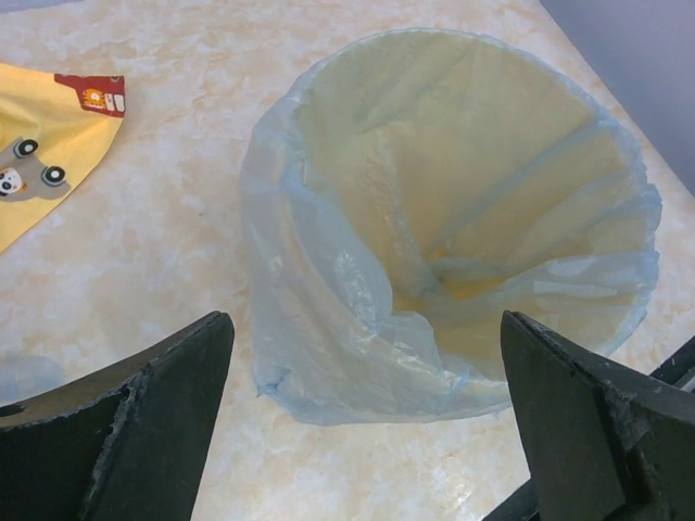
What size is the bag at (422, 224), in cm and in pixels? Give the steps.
Physical size ≈ 25.1 cm
Edge pixels: (246, 238), (661, 206)
Apparent size = √((661 − 246)² + (238 − 206)²) = 416 px
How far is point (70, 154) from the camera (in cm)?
46.4
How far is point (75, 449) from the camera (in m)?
0.07
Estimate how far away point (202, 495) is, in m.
0.39
